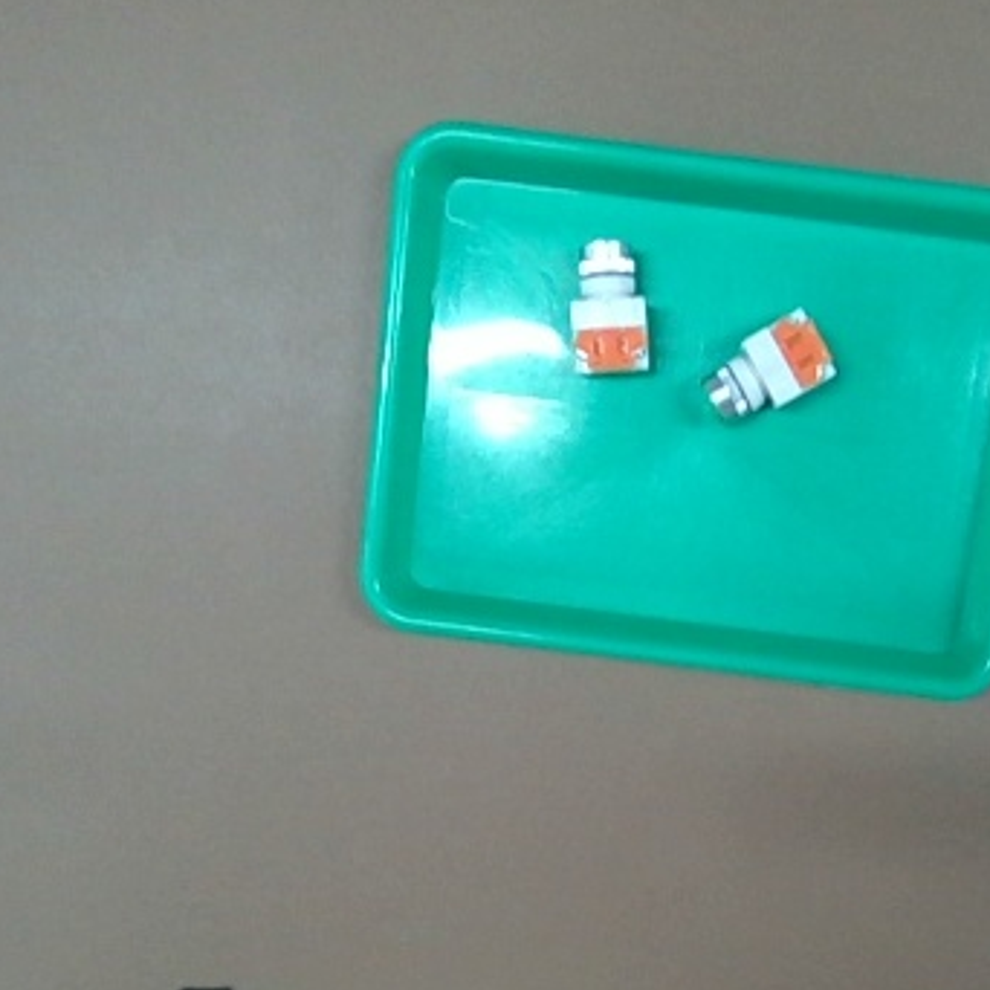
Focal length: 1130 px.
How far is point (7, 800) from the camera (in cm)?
62.7
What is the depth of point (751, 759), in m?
0.616
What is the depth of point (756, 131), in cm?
56.4
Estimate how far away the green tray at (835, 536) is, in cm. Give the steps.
Physical size ≈ 25.0 cm
Edge pixels: (681, 663), (743, 160)
Size in pixels = sqrt((743 - 681)^2 + (663 - 160)^2) = 507 px
Depth = focal length * physical size / size in pixels = 1130 * 25.0 / 507 = 55.7 cm
